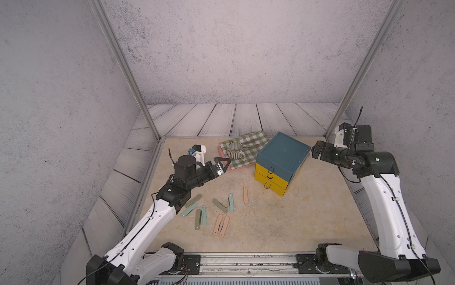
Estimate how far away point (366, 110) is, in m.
0.914
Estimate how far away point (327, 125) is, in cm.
120.3
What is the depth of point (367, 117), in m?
0.904
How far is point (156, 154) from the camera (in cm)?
117.2
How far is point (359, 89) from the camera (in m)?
0.959
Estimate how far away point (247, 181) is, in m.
1.012
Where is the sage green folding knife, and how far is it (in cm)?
(198, 212), 89.2 cm
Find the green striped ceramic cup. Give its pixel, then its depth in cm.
(234, 151), 106.1 cm
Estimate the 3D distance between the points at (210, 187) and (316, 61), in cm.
84.9
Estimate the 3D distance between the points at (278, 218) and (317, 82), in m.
0.750
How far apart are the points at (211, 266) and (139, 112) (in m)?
0.904
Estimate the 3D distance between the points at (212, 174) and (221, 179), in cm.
38.3
